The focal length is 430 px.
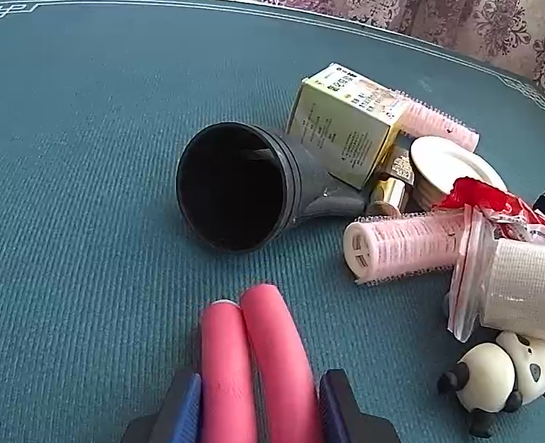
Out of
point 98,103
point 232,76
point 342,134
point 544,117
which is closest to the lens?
point 342,134

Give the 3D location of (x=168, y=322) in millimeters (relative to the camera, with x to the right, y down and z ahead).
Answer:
(-37, 35, 147)

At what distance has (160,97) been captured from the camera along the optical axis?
0.255 m

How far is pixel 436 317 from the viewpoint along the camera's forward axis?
0.178m

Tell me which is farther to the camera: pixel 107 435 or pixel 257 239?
pixel 257 239

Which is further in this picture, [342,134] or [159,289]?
[342,134]

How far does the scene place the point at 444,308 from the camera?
0.174 m

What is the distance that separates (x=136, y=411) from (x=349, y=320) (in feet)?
0.290

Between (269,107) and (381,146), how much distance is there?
0.092 metres

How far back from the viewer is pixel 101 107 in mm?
236

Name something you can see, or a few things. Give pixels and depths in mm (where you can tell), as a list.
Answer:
- clear bag (528, 291)
- black funnel-shaped nozzle (232, 186): 184 mm
- yellow box (345, 122): 213 mm

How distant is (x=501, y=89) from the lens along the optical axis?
467mm

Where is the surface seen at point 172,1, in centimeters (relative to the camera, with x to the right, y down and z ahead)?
(-10.0, -23.2, 40.1)

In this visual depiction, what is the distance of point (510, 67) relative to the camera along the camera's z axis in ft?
2.049

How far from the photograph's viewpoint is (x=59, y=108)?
22.9cm

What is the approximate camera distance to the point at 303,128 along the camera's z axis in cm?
22.6

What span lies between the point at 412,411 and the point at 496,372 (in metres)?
0.034

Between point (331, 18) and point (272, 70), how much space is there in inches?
8.24
